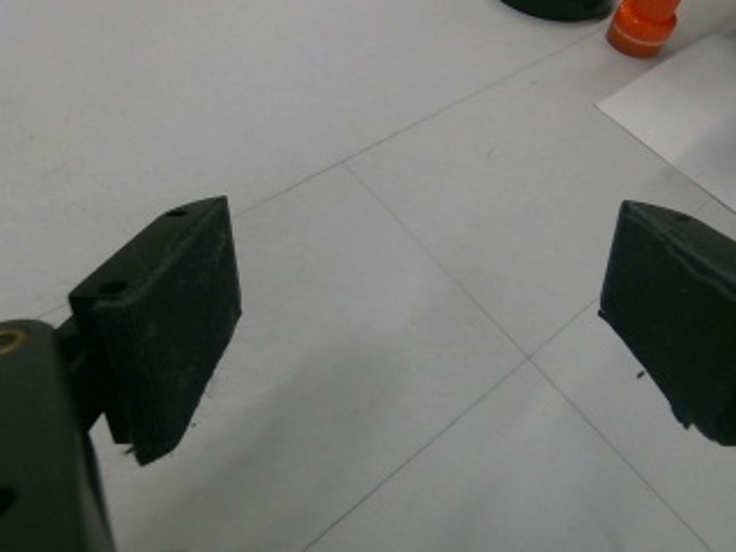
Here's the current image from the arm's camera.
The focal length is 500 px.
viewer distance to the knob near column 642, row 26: 21.2cm
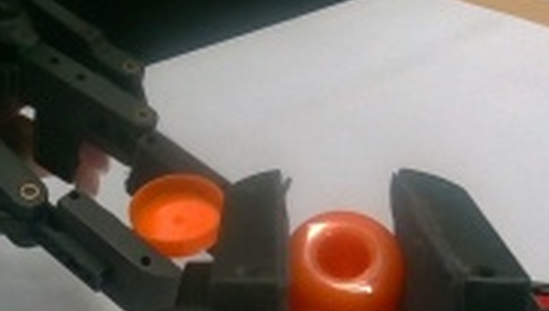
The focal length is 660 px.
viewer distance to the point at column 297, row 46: 53.3cm
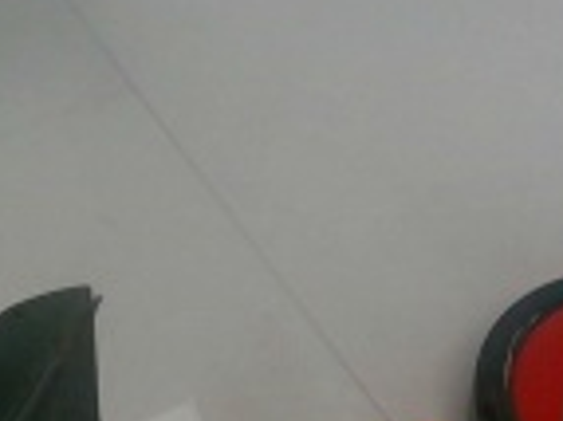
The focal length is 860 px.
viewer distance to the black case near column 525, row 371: 16.7cm
